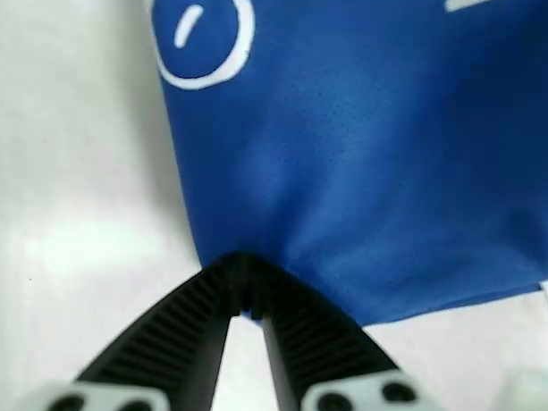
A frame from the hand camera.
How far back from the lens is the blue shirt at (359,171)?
The camera sees the blue shirt at (359,171) at a depth of 5 inches.
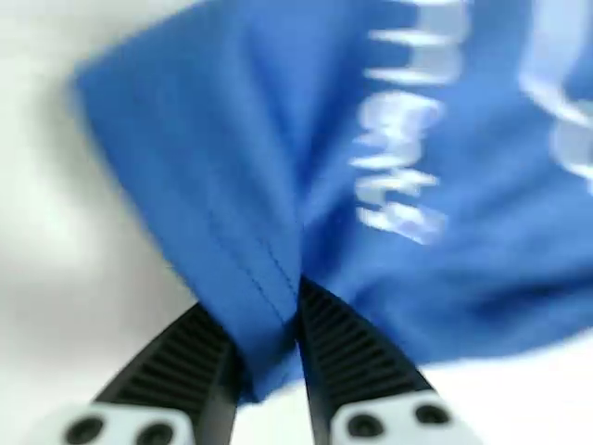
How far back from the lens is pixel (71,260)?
The camera sees pixel (71,260) at a depth of 6 inches.
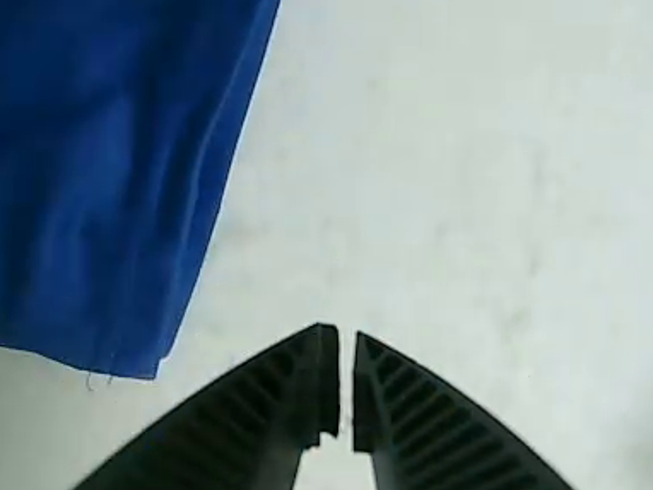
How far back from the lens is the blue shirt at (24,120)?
The camera sees the blue shirt at (24,120) at a depth of 9 inches.
